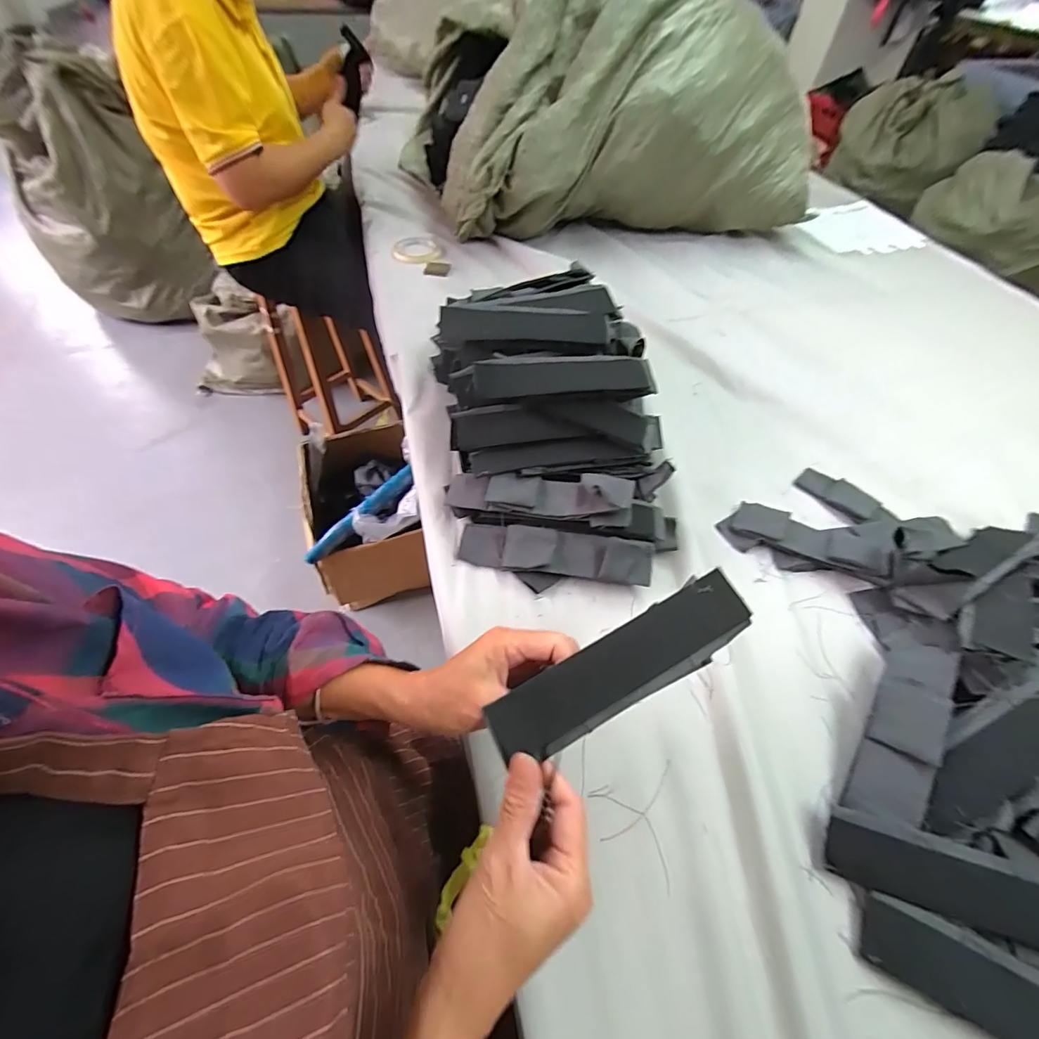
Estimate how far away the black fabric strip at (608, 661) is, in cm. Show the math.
Edge pixels: (496, 744), (741, 598)
True size ~ 18.6 cm
Size in pixels = sqrt((741 - 496)**2 + (744 - 598)**2) = 285 px
Focal length ~ 450 px
Distance = focal length * true size / size in pixels = 450 * 18.6 / 285 = 29.4 cm
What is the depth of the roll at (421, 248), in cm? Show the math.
Edge pixels: (391, 253), (443, 249)
True size ~ 10.4 cm
Size in pixels = sqrt((443 - 391)**2 + (253 - 249)**2) = 52 px
Distance = focal length * true size / size in pixels = 450 * 10.4 / 52 = 90.0 cm
